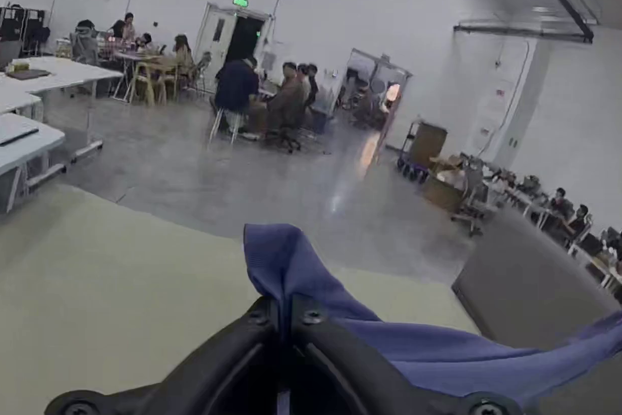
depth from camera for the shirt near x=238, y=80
326 centimetres
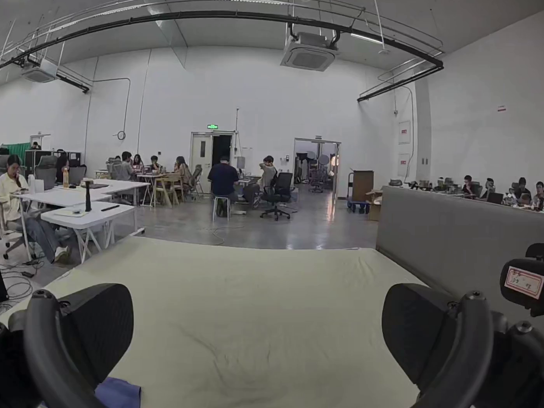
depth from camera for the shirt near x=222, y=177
403 centimetres
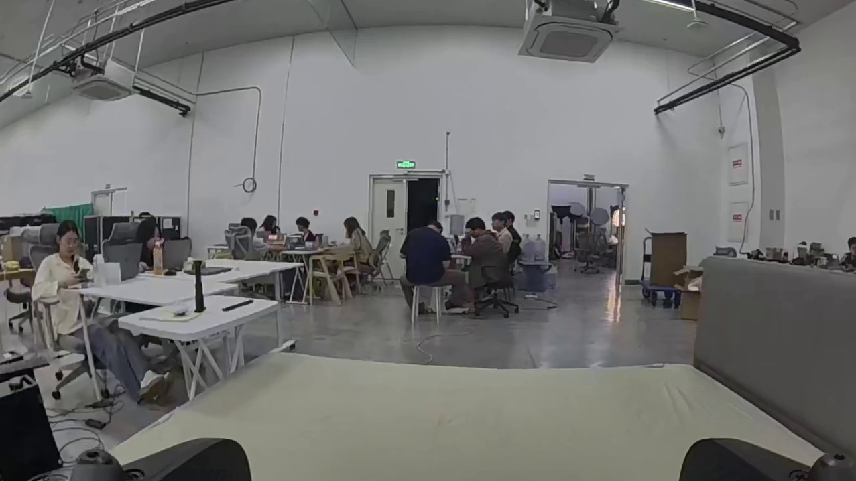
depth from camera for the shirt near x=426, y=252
405 centimetres
